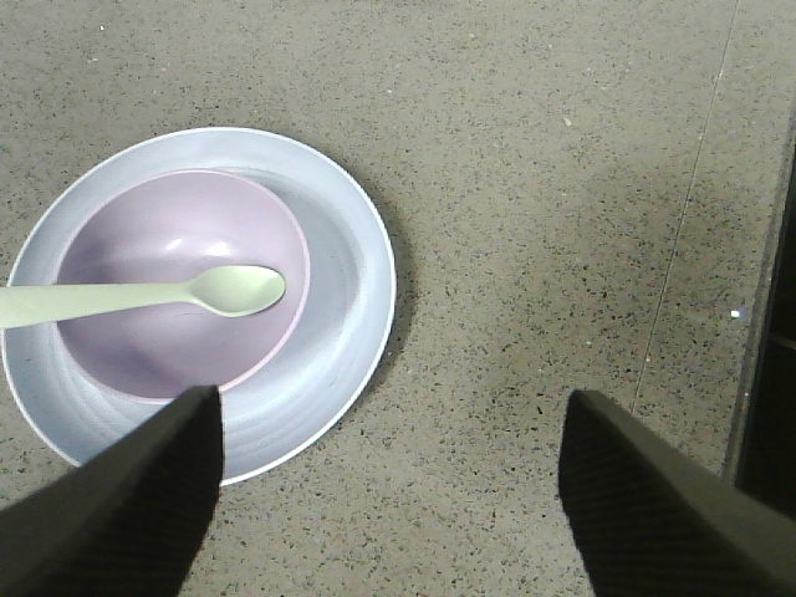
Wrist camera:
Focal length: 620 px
In the photo, do the fingertips sit to the right or to the left of the bowl near (x=183, y=223)?
Answer: Right.
Which horizontal way, in image terms, does the spoon near (x=233, y=291) need to be moved to align with the gripper?
Answer: Right.
